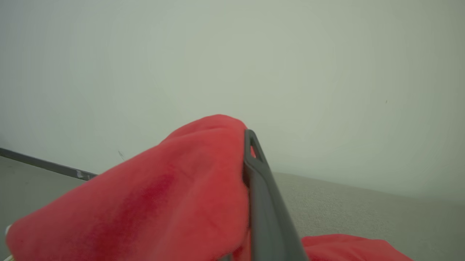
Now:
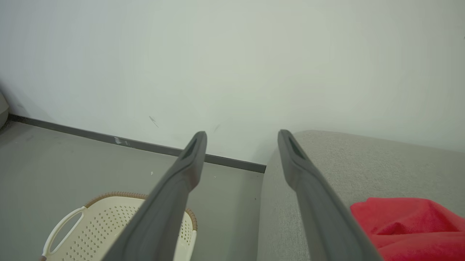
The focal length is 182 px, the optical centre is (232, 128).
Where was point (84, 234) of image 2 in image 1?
out of view
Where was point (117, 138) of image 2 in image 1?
[79, 172]
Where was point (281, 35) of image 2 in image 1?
[245, 91]
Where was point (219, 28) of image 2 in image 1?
[194, 80]
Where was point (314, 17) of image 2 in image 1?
[270, 80]
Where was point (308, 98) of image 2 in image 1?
[268, 143]
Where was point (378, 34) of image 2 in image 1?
[319, 97]
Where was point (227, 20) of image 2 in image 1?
[201, 75]
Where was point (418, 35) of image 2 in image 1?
[349, 99]
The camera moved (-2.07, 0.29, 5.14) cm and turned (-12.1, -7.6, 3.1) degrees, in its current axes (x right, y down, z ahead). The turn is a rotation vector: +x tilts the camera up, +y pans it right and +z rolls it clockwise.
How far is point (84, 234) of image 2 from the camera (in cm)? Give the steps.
Match in image 1: out of view, so can't triangulate
Estimated depth: about 41.4 cm
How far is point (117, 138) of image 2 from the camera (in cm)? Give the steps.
Match in image 1: (79, 172)
Lens distortion: small
With the camera's turn undone = (79, 172) rotated by (12.1, 7.6, -3.1) degrees = (121, 137)
Shift in x = 121 - 117 = 4 px, too small to triangulate
Estimated depth: about 77.8 cm
